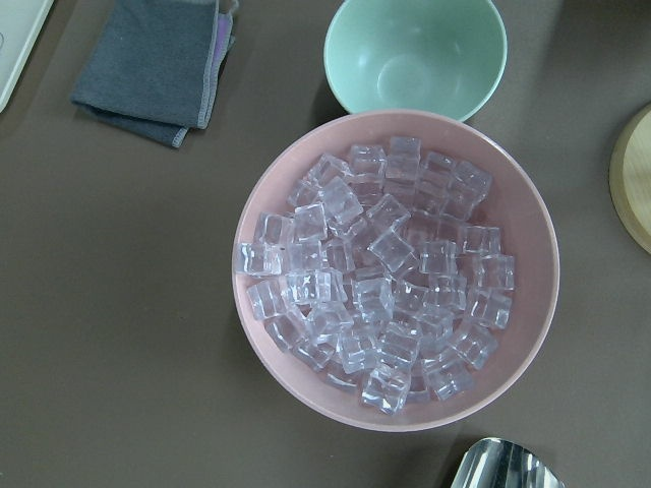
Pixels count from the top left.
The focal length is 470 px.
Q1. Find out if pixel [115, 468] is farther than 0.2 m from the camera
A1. yes

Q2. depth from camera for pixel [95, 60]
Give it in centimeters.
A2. approximately 43.1 cm

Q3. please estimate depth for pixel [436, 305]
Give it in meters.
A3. approximately 0.328 m

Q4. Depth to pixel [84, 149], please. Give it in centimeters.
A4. approximately 43.6 cm

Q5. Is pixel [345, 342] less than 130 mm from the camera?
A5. no

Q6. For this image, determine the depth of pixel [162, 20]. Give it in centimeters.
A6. approximately 43.7 cm

